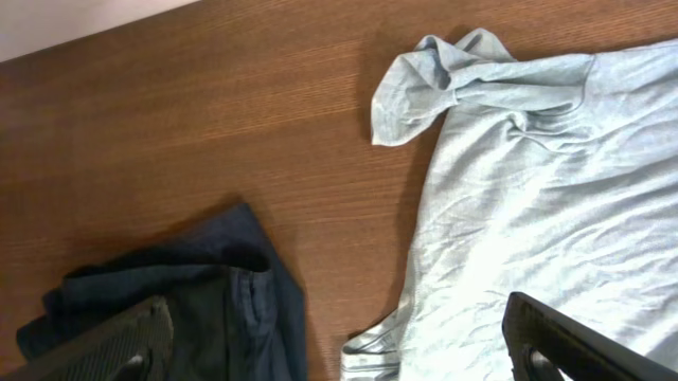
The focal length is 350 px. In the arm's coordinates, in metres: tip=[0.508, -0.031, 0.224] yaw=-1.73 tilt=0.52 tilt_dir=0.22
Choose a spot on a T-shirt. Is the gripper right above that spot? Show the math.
T-shirt: pixel (547, 220)
Where the gripper would land: (390, 235)
Error right in the image ≈ 0.133 m
Error up in the image ≈ 0.015 m
Image right, in the arm's axes = (cos(yaw), sin(yaw)) = (cos(-1.73), sin(-1.73)) = (-0.159, -0.987)
Image up, in the arm's axes = (-sin(yaw), cos(yaw)) = (0.987, -0.159)
Move = error right × image right + error up × image up = 0.133 × (-0.159, -0.987) + 0.015 × (0.987, -0.159) = (-0.006, -0.134) m
Goal = tip + move = (0.508, -0.031) + (-0.006, -0.134) = (0.502, -0.165) m
Distance to move = √((-0.006)² + (-0.134)²) = 0.134 m
Lined up (within 0.02 m)? 0.134 ≥ 0.02, so no
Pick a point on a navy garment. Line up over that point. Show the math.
Navy garment: pixel (222, 278)
Where the gripper would land: (390, 235)
Error right in the image ≈ -0.150 m
Error up in the image ≈ -0.041 m
Image right, in the arm's axes = (cos(yaw), sin(yaw)) = (cos(-1.73), sin(-1.73)) = (-0.159, -0.987)
Image up, in the arm's axes = (-sin(yaw), cos(yaw)) = (0.987, -0.159)
Move = error right × image right + error up × image up = -0.150 × (-0.159, -0.987) + (-0.041) × (0.987, -0.159) = (-0.017, 0.155) m
Goal = tip + move = (0.508, -0.031) + (-0.017, 0.155) = (0.491, 0.124) m
Distance to move = √((-0.017)² + 0.155²) = 0.156 m
Lined up to begin with (within 0.02 m)? 0.156 ≥ 0.02, so no
